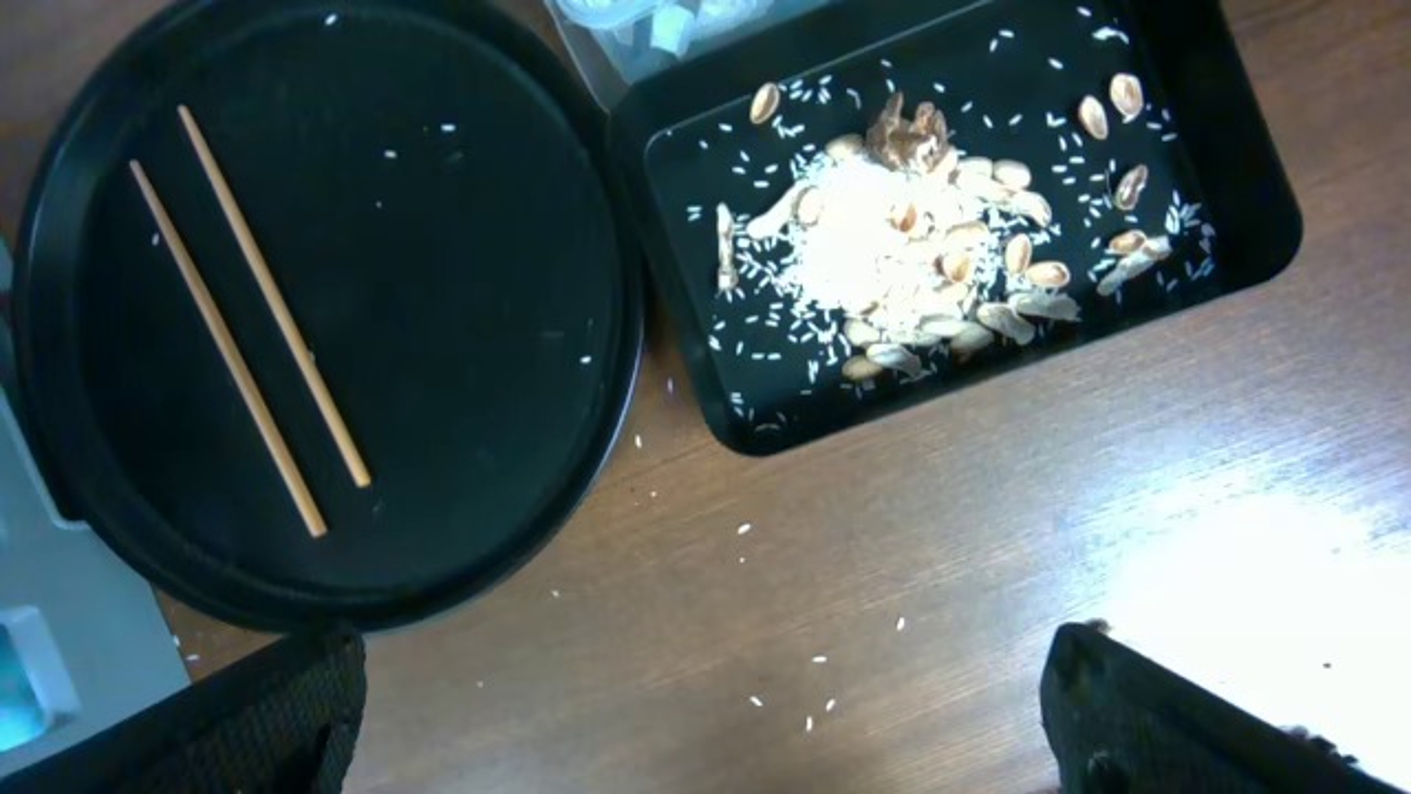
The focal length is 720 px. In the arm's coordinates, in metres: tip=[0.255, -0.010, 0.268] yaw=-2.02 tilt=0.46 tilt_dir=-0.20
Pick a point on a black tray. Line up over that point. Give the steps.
Black tray: pixel (966, 54)
Where the gripper would land: (766, 475)
Gap right in the picture ≈ 0.098 m
Gap up in the picture ≈ 0.213 m
Picture right, in the arm's axes = (cos(yaw), sin(yaw)) = (cos(-2.02), sin(-2.02)) = (-0.434, -0.901)
Picture up, in the arm's axes = (-sin(yaw), cos(yaw)) = (0.901, -0.434)
Move = gap right × picture right + gap up × picture up = 0.098 × (-0.434, -0.901) + 0.213 × (0.901, -0.434) = (0.149, -0.181) m
Goal = tip + move = (0.255, -0.010) + (0.149, -0.181) = (0.404, -0.191) m
Length of the move = √(0.149² + (-0.181)²) = 0.234 m
Lined up already (within 0.02 m)? 0.234 ≥ 0.02, so no
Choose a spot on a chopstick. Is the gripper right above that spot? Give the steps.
Chopstick: pixel (316, 384)
Where the gripper would land: (766, 475)
Gap right in the picture ≈ -0.251 m
Gap up in the picture ≈ 0.046 m
Picture right, in the arm's axes = (cos(yaw), sin(yaw)) = (cos(-2.02), sin(-2.02)) = (-0.434, -0.901)
Picture up, in the arm's axes = (-sin(yaw), cos(yaw)) = (0.901, -0.434)
Move = gap right × picture right + gap up × picture up = -0.251 × (-0.434, -0.901) + 0.046 × (0.901, -0.434) = (0.150, 0.206) m
Goal = tip + move = (0.255, -0.010) + (0.150, 0.206) = (0.405, 0.196) m
Length of the move = √(0.150² + 0.206²) = 0.255 m
Lined up (within 0.02 m)? 0.255 ≥ 0.02, so no
